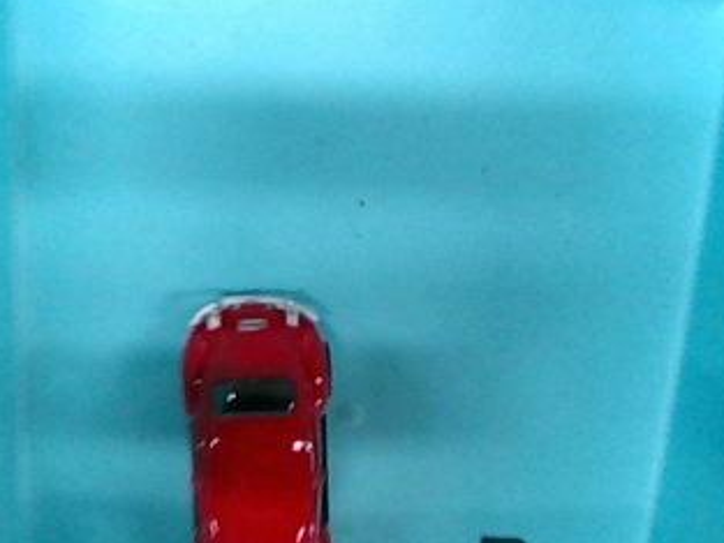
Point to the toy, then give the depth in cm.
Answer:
(257, 460), 25.5 cm

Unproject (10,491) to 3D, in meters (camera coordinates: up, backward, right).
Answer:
(-0.072, -0.288, -0.116)

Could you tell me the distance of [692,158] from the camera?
0.293 m

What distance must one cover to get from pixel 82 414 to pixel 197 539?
0.202 ft

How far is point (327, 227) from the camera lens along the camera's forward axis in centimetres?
28.5

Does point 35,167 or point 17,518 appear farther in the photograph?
point 17,518

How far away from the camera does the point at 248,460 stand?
0.254 meters

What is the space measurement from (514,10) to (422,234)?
0.244ft

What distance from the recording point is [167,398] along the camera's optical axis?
0.294 meters

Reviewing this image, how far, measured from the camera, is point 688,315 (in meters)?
0.308

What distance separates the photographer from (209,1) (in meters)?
0.261

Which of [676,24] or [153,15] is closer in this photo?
[153,15]

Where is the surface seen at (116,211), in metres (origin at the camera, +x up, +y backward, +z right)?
(0.019, -0.275, -0.077)

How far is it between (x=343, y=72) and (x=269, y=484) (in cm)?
12.4

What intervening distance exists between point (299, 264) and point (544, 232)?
80 mm

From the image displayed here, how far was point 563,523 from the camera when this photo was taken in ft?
1.065

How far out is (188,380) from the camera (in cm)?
26.2

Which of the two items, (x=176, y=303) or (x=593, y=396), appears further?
(x=593, y=396)
